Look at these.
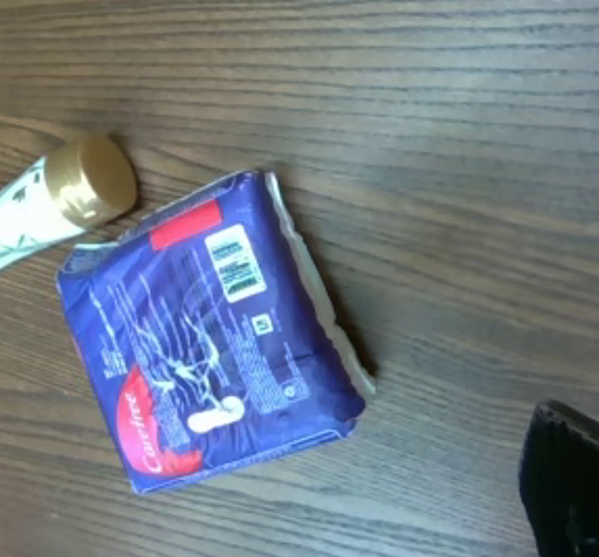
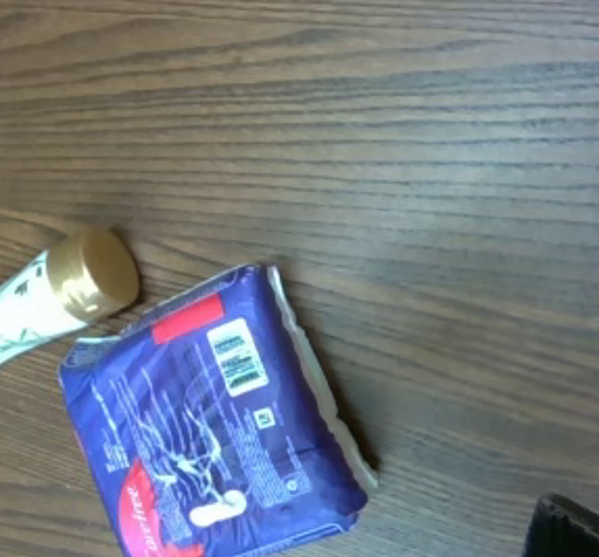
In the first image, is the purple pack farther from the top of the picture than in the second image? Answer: no
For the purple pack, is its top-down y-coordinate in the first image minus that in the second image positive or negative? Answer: negative
